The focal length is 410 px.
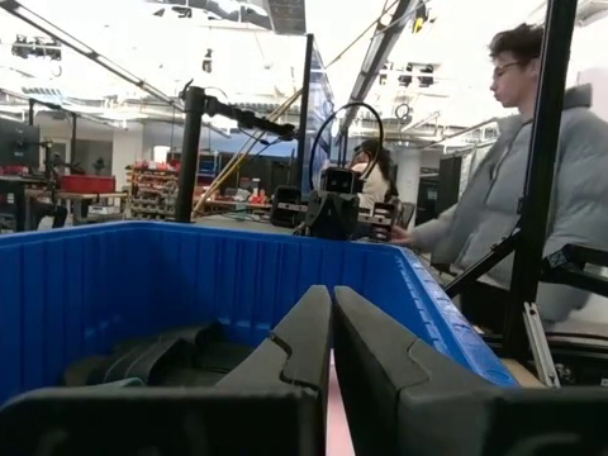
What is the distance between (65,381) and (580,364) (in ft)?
2.80

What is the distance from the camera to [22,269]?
0.42 m

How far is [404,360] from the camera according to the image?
0.217ft

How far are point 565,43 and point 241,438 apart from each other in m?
0.83

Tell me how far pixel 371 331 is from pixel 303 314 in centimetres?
1.6

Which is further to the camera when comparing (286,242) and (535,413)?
(286,242)

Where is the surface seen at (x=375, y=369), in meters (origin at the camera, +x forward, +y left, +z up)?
(0.067, -0.012, -0.023)

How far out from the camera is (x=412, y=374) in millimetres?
62

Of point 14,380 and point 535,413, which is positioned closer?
point 535,413

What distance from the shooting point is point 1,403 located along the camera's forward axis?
400 mm

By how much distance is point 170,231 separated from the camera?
0.65 m

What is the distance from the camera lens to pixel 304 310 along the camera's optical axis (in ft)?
0.29

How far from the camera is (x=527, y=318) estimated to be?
74.9cm

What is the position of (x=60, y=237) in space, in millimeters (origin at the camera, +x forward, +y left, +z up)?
(487, 296, -11)

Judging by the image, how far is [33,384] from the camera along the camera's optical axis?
0.44 metres

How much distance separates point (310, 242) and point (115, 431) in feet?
1.82

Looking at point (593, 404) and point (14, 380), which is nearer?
point (593, 404)

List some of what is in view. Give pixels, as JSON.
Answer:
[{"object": "grey jacket", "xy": [570, 177]}]
